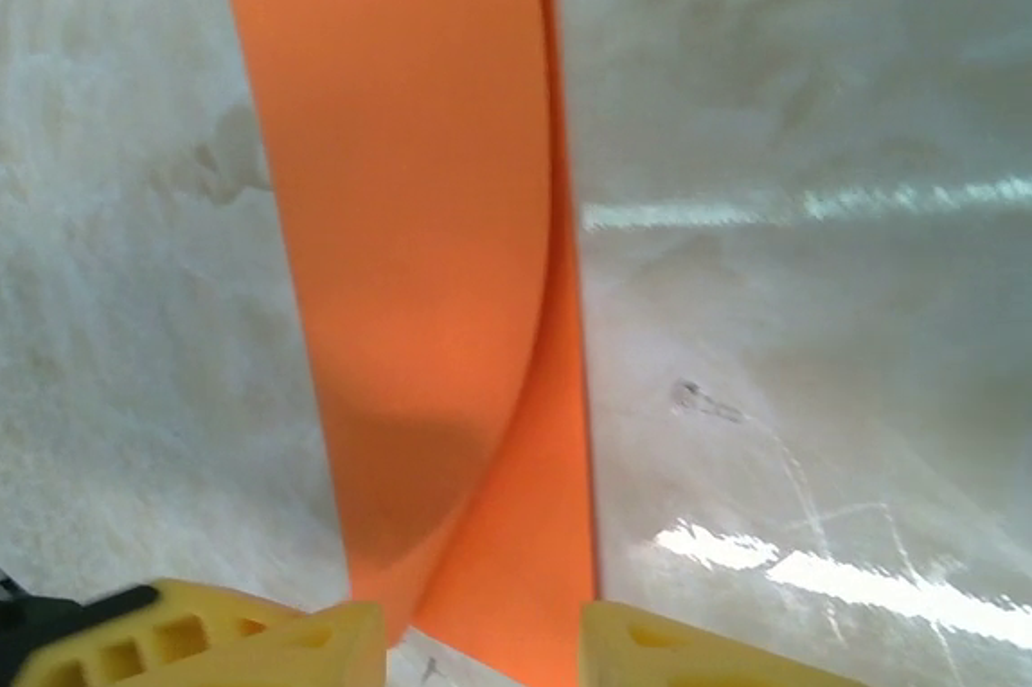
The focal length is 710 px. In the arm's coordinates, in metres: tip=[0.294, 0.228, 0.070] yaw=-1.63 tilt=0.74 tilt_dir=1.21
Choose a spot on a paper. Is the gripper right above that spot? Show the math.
Paper: at (427, 252)
Spot straight below the gripper: (693, 485)
Error right in the picture ≈ -0.071 m
Error up in the picture ≈ 0.041 m
Picture right, in the arm's axes = (cos(yaw), sin(yaw)) = (cos(-1.63), sin(-1.63)) = (-0.059, -0.998)
Picture up, in the arm's axes = (-sin(yaw), cos(yaw)) = (0.998, -0.059)
Move = error right * picture right + error up * picture up = -0.071 * (-0.059, -0.998) + 0.041 * (0.998, -0.059) = (0.045, 0.068) m
New position = tip + move = (0.294, 0.228) + (0.045, 0.068) = (0.339, 0.296) m
Distance to move = sqrt(0.045^2 + 0.068^2) = 0.082 m
Lined up (within 0.02 m)? 0.082 >= 0.02, so no
